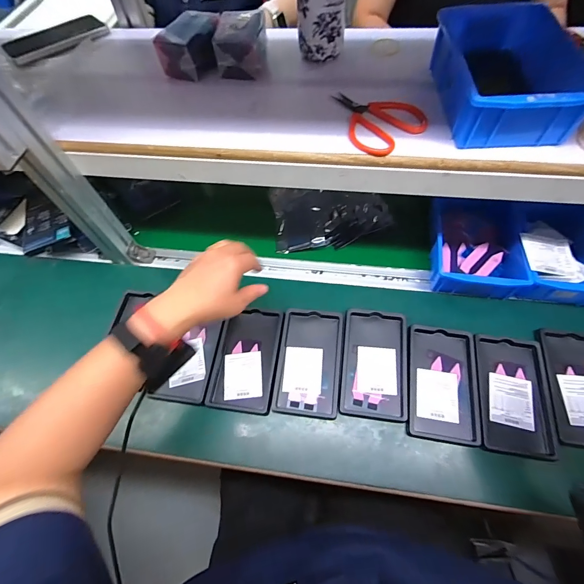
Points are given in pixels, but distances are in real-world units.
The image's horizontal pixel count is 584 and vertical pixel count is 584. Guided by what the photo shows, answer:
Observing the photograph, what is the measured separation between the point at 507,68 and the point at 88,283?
714mm

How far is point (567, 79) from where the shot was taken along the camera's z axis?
1.207 feet

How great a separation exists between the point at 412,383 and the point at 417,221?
0.940ft

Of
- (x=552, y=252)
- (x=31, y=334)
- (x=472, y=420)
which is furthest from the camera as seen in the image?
(x=31, y=334)

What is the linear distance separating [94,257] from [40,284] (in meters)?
0.098

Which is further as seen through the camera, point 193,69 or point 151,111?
point 151,111

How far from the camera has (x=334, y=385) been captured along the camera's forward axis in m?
0.486

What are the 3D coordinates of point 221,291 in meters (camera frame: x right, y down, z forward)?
(-0.078, -0.001, 0.362)

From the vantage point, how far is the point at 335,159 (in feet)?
1.305

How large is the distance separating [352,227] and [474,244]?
21.0 centimetres

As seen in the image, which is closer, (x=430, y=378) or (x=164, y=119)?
(x=430, y=378)

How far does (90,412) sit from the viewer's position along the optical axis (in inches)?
11.77

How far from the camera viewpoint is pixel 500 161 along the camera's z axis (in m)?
0.379

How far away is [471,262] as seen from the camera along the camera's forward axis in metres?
0.541

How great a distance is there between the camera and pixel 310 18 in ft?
1.453

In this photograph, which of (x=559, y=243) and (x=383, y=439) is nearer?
(x=383, y=439)

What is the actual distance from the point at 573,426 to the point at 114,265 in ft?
2.489

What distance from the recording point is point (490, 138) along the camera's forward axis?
14.68 inches

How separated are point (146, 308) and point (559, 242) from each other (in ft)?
1.982

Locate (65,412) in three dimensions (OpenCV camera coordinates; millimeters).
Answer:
(-199, 106, 291)

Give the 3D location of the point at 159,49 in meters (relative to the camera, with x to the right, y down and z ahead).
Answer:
(-0.183, -0.336, 0.460)

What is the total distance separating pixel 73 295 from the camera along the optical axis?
0.583m

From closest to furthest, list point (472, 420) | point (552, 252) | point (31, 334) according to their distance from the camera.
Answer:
point (472, 420), point (552, 252), point (31, 334)
